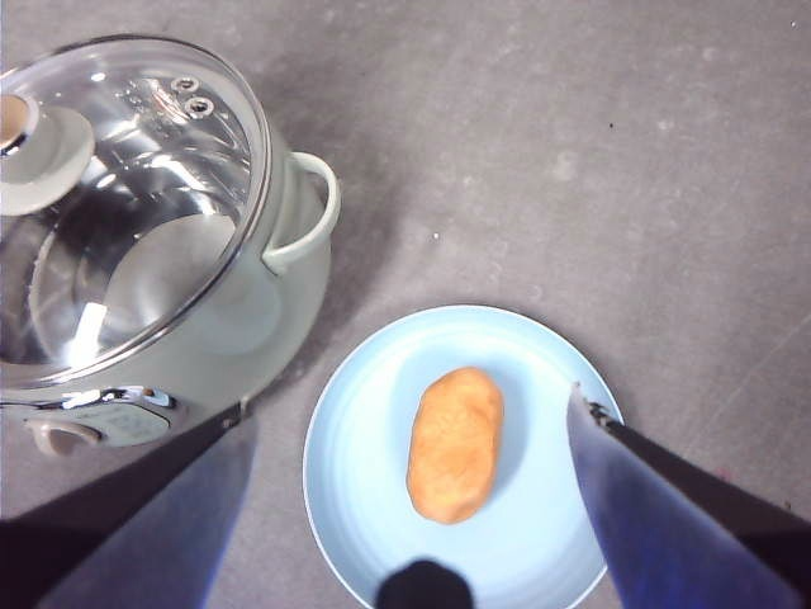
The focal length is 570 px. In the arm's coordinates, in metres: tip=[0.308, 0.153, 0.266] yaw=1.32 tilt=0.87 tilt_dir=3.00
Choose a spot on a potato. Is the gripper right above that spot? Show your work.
Potato: pixel (460, 415)
Where the gripper would land: (461, 535)
Error right in the picture ~ 0.004 m
Error up in the picture ~ 0.057 m
Picture right, in the arm's axes = (cos(yaw), sin(yaw)) = (cos(1.32), sin(1.32)) = (0.248, 0.969)
Picture up, in the arm's axes = (-sin(yaw), cos(yaw)) = (-0.969, 0.248)
Move = error right * picture right + error up * picture up = 0.004 * (0.248, 0.969) + 0.057 * (-0.969, 0.248) = (-0.054, 0.018) m
Goal = tip + move = (0.308, 0.153) + (-0.054, 0.018) = (0.254, 0.171) m
Length of the move = sqrt((-0.054)**2 + 0.018**2) = 0.057 m
Lined up (within 0.02 m)? 0.057 >= 0.02, so no
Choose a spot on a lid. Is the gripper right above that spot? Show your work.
Lid: pixel (136, 145)
Where the gripper would land: (461, 535)
Error right in the picture ~ -0.223 m
Error up in the picture ~ 0.253 m
Picture right, in the arm's axes = (cos(yaw), sin(yaw)) = (cos(1.32), sin(1.32)) = (0.248, 0.969)
Picture up, in the arm's axes = (-sin(yaw), cos(yaw)) = (-0.969, 0.248)
Move = error right * picture right + error up * picture up = -0.223 * (0.248, 0.969) + 0.253 * (-0.969, 0.248) = (-0.300, -0.153) m
Goal = tip + move = (0.308, 0.153) + (-0.300, -0.153) = (0.008, 0.000) m
Length of the move = sqrt((-0.300)**2 + (-0.153)**2) = 0.337 m
Lined up (within 0.02 m)? 0.337 >= 0.02, so no
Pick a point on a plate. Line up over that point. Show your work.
Plate: pixel (527, 551)
Where the gripper would land: (461, 535)
Error right in the picture ~ 0.020 m
Error up in the picture ~ -0.034 m
Picture right, in the arm's axes = (cos(yaw), sin(yaw)) = (cos(1.32), sin(1.32)) = (0.248, 0.969)
Picture up, in the arm's axes = (-sin(yaw), cos(yaw)) = (-0.969, 0.248)
Move = error right * picture right + error up * picture up = 0.020 * (0.248, 0.969) + (-0.034) * (-0.969, 0.248) = (0.038, 0.011) m
Goal = tip + move = (0.308, 0.153) + (0.038, 0.011) = (0.346, 0.164) m
Length of the move = sqrt(0.038**2 + 0.011**2) = 0.040 m
Lined up before the move (within 0.02 m)? 0.040 >= 0.02, so no
